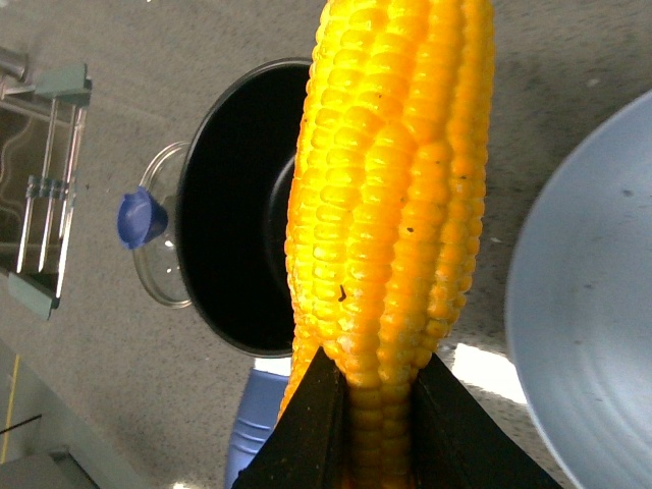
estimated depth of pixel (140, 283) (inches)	18
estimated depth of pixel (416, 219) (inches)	3
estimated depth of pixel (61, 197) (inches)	27
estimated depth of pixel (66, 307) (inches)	23
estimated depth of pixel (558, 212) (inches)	8
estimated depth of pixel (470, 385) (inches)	9
